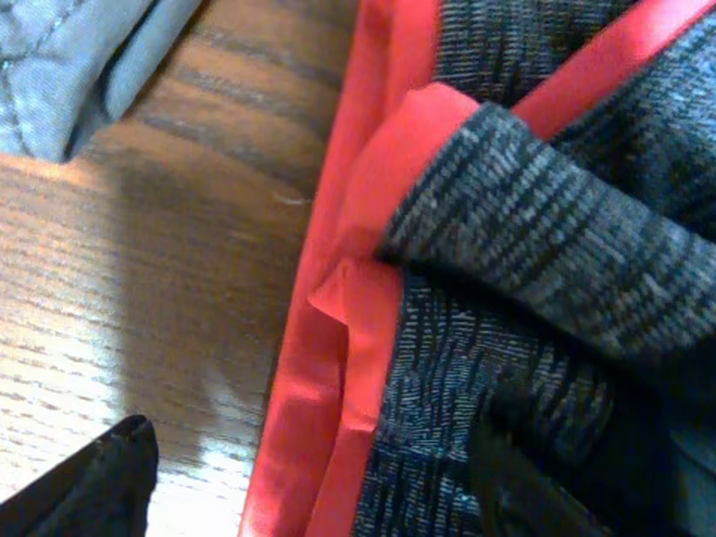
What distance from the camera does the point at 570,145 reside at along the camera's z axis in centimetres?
9.3

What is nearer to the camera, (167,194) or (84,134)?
(84,134)

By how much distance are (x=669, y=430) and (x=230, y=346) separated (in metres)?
0.08

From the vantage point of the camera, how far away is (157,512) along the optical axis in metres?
0.11

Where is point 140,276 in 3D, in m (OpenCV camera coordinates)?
(-0.048, 0.002, 0.104)

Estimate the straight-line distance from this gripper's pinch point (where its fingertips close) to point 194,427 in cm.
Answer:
3.3

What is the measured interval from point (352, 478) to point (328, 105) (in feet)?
0.25

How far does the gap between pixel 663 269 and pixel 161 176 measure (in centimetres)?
9.3

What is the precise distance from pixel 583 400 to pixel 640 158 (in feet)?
0.15

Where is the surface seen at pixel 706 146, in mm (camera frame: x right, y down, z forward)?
(62, -22, 91)

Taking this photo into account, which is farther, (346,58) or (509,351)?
(346,58)

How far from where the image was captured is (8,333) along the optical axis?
0.330ft

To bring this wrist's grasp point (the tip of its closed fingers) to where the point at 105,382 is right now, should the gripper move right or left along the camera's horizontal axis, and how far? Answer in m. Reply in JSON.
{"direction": "left", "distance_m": 0.048}

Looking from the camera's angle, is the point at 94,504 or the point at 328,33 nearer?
the point at 94,504

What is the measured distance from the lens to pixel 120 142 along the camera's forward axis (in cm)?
9.9

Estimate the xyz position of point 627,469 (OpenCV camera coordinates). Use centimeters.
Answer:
(4.4, 3.3, 8.3)

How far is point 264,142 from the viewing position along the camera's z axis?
10.4cm

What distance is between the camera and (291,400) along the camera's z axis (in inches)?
3.71

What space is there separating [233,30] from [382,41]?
3.2 centimetres

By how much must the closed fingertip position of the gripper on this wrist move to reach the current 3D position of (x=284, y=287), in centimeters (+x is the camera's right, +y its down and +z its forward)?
(-0.7, -3.0, 1.4)

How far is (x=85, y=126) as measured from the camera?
0.08 meters

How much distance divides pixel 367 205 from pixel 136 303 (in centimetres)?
6.0

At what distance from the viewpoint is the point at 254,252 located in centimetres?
10.7

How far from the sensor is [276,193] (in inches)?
4.17
